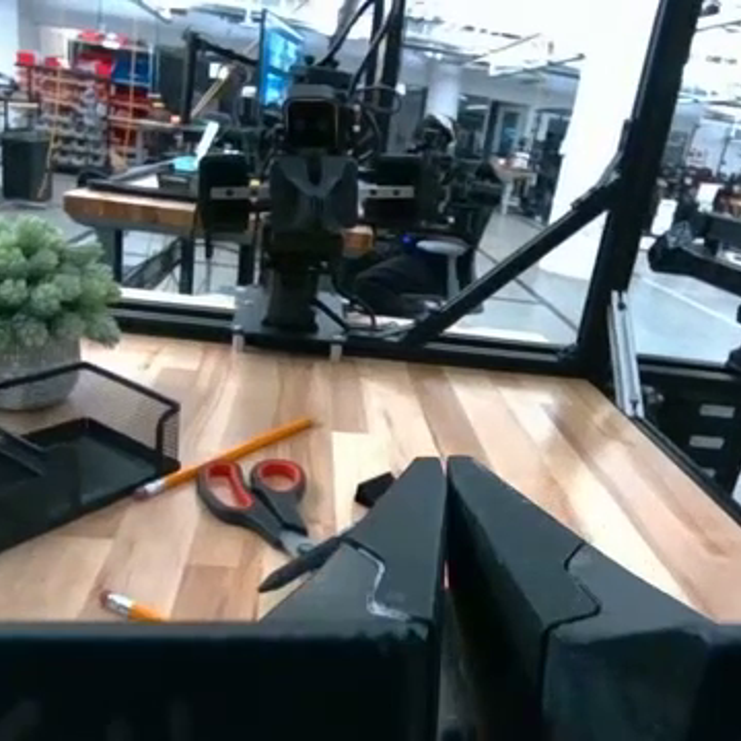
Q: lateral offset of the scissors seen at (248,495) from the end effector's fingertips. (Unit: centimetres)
11.0 to the left
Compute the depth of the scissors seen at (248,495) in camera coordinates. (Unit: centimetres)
44.5
